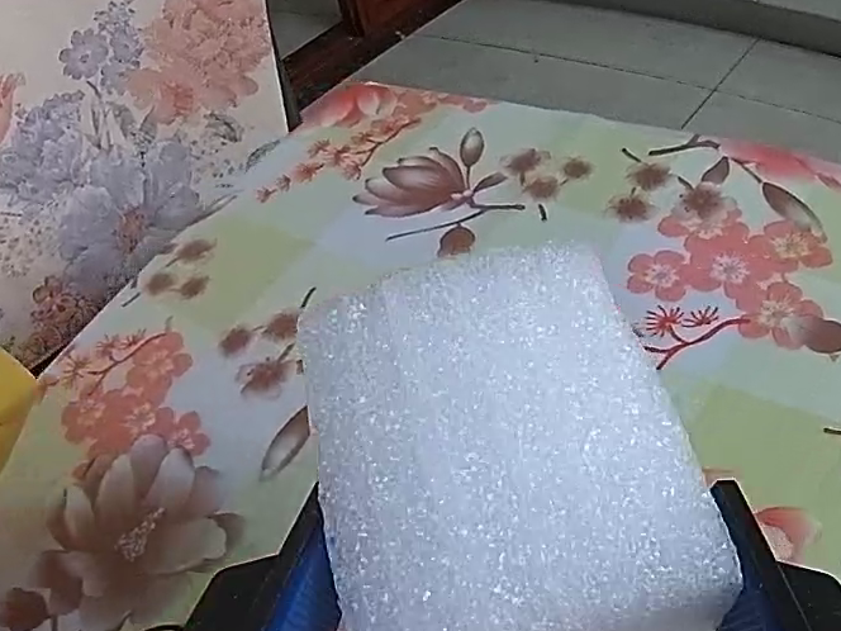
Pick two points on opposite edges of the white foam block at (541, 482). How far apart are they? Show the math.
True span ~ 5.0 cm
Opposite edges: (330, 549), (685, 437)
Span in the image = sqrt((685 - 330)**2 + (549 - 437)**2) = 372 px
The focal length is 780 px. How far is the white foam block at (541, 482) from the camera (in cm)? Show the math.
Depth = focal length * true span / span in the image = 780 * 5.0 / 372 = 10.5 cm
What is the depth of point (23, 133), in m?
0.450
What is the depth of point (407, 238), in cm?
30.5
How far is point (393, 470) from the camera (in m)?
0.102
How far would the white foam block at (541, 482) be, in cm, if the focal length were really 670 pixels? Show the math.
Depth = focal length * true span / span in the image = 670 * 5.0 / 372 = 9.0 cm
